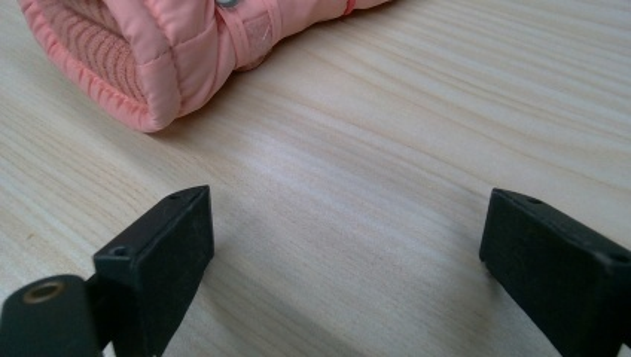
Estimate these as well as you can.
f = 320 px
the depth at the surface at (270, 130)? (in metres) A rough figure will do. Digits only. 0.12
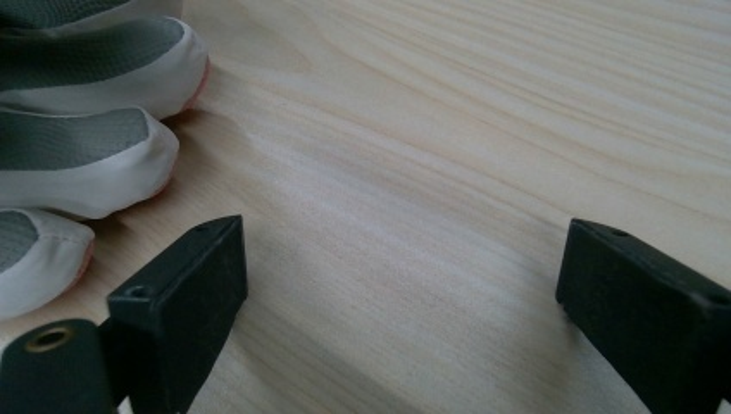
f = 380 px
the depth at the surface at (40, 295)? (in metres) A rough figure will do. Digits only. 0.09
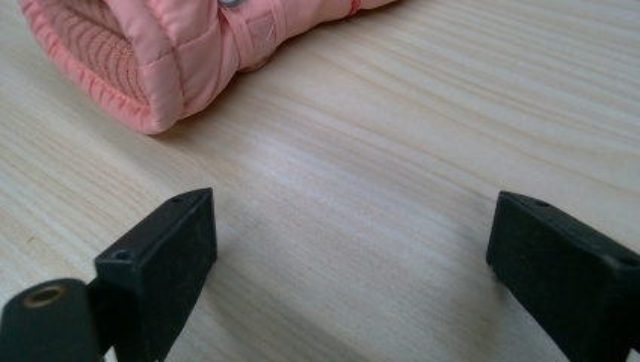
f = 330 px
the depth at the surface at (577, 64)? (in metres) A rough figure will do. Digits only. 0.14
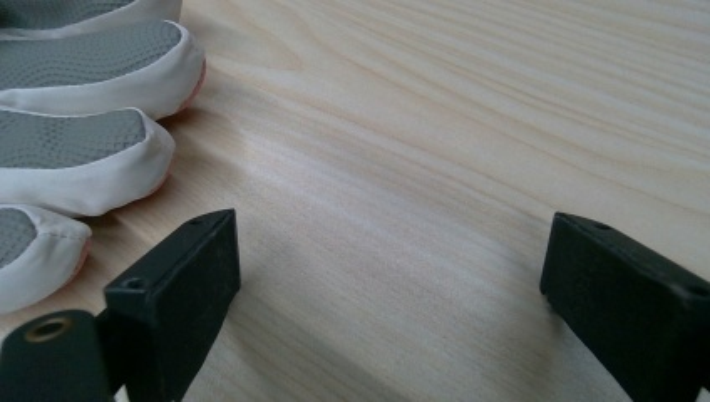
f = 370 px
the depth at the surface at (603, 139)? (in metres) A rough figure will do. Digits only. 0.13
